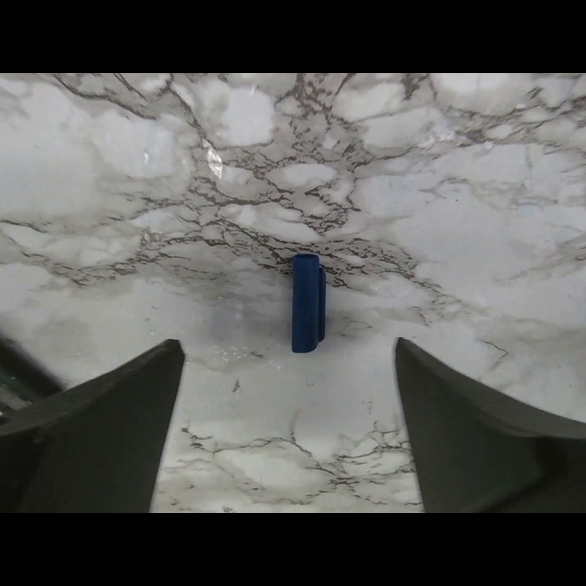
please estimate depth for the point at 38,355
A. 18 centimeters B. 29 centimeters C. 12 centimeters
A
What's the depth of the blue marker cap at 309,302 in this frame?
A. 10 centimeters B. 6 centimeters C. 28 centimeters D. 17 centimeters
D
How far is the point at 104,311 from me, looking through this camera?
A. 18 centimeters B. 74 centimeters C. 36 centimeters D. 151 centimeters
A
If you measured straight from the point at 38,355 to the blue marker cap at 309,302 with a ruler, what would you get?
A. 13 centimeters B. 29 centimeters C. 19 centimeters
A
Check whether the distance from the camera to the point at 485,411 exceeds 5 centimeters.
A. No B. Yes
B
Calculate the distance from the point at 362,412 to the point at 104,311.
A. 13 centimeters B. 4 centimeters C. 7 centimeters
A
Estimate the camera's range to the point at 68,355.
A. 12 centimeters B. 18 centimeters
B
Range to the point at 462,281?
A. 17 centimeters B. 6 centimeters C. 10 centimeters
A
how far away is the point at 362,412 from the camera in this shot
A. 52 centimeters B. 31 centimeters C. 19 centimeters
C
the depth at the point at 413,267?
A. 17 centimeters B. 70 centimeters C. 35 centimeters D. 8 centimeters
A
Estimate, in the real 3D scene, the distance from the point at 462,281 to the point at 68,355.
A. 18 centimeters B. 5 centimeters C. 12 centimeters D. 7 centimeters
A
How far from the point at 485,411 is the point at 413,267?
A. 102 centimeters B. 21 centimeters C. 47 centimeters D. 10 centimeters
D
